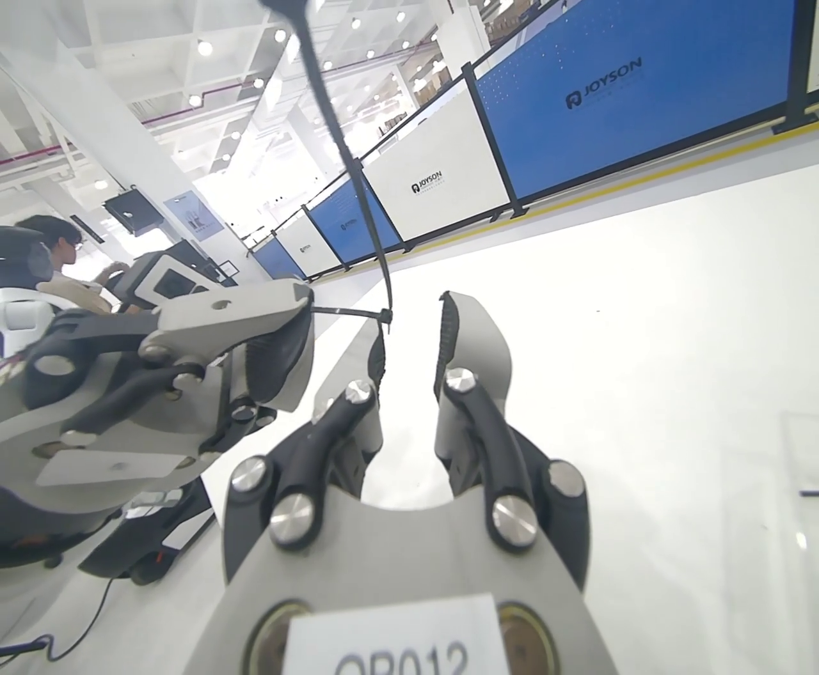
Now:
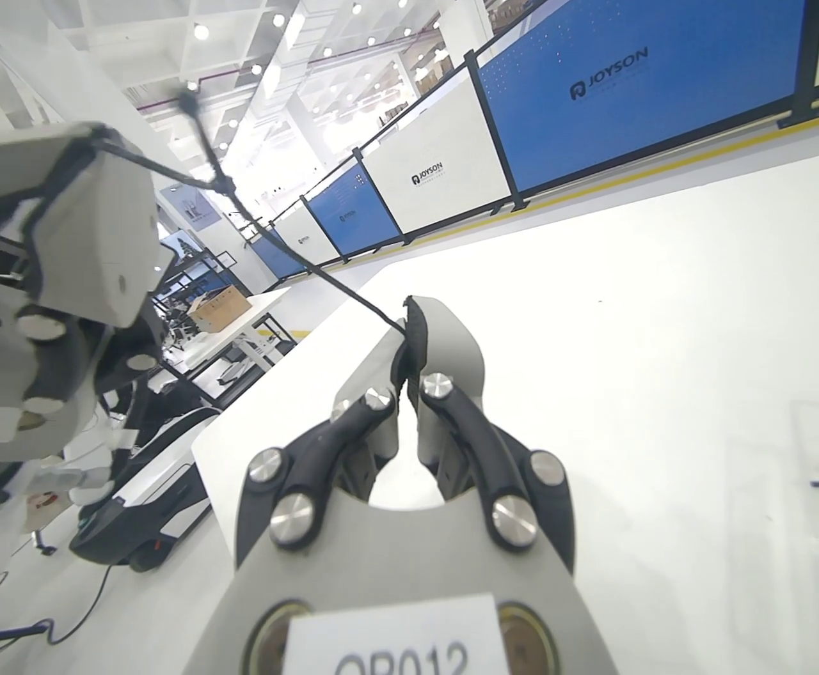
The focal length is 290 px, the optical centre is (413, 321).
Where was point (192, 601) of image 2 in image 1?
[194, 614]
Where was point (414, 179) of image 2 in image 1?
[414, 187]
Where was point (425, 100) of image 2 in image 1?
[424, 110]
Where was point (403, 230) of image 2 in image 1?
[403, 237]
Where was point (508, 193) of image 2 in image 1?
[507, 200]
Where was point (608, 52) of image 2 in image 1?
[602, 62]
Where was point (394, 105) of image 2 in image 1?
[393, 115]
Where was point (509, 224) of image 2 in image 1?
[508, 231]
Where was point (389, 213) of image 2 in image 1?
[390, 221]
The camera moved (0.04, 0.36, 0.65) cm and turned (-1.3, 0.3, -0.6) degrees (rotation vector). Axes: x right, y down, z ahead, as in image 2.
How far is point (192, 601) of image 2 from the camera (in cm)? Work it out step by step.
In image 1: (194, 614)
Lens distortion: too large to triangulate
Depth: about 116.7 cm
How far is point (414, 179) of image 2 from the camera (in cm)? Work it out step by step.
In image 1: (414, 187)
Lens distortion: small
Without the rotation = (414, 187) rotated by (1.3, -0.3, 0.6) degrees = (414, 179)
Shift in x = 414 - 414 = 0 px, too small to triangulate
Depth: about 273.1 cm
